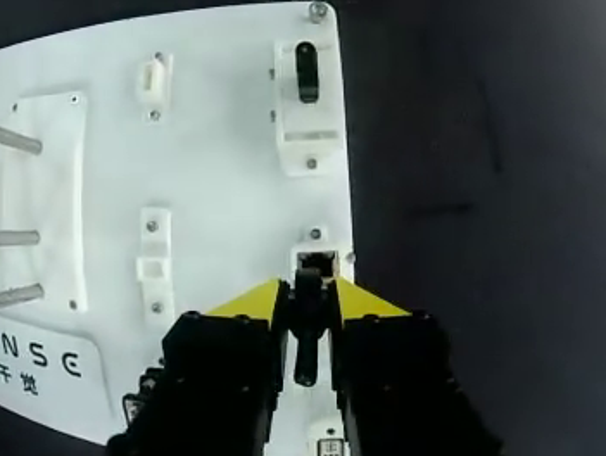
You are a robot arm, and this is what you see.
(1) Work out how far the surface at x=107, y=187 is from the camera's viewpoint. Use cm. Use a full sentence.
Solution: The distance between the lens and the surface at x=107, y=187 is 17.0 centimeters.
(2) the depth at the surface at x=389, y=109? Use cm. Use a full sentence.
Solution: Looking through the camera, the surface at x=389, y=109 is about 17.6 centimeters away.
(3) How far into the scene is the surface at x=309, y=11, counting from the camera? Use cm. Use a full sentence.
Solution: The distance between the camera and the surface at x=309, y=11 comes out to 16.1 centimeters.
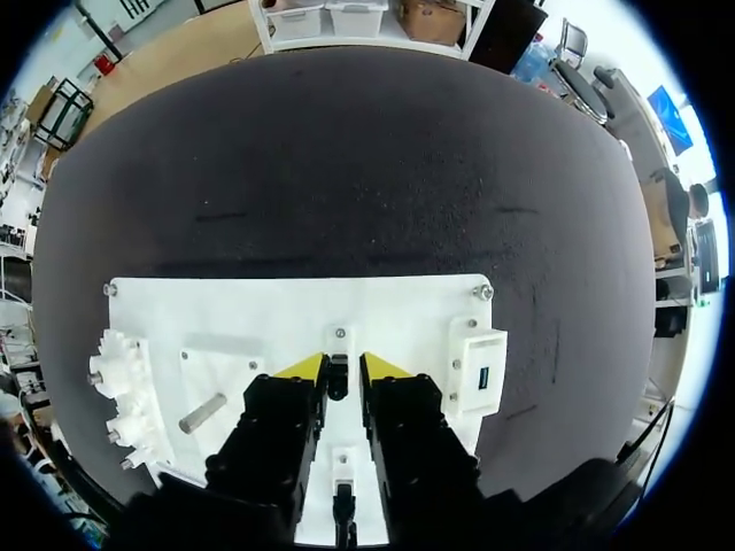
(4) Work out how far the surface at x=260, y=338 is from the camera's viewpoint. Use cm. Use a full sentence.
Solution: The distance between the lens and the surface at x=260, y=338 is 12.8 centimeters.
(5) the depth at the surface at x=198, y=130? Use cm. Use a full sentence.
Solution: Looking through the camera, the surface at x=198, y=130 is about 14.9 centimeters away.
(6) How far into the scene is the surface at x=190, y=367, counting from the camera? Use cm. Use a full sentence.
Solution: The distance between the camera and the surface at x=190, y=367 comes out to 11.9 centimeters.
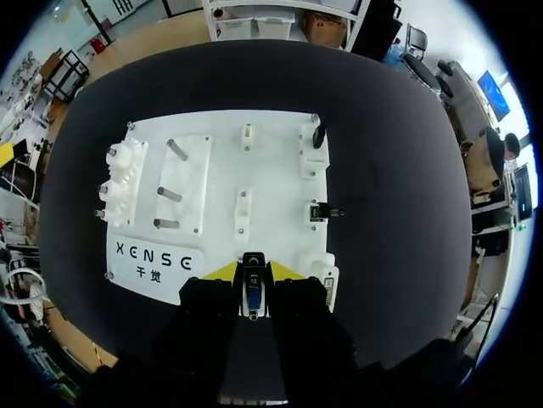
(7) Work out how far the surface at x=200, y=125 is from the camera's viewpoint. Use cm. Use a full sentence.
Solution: The distance between the lens and the surface at x=200, y=125 is 21.6 centimeters.
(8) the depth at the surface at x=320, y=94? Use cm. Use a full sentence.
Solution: Looking through the camera, the surface at x=320, y=94 is about 23.7 centimeters away.
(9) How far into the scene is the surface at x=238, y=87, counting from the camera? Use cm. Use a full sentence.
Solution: The distance between the camera and the surface at x=238, y=87 comes out to 23.8 centimeters.
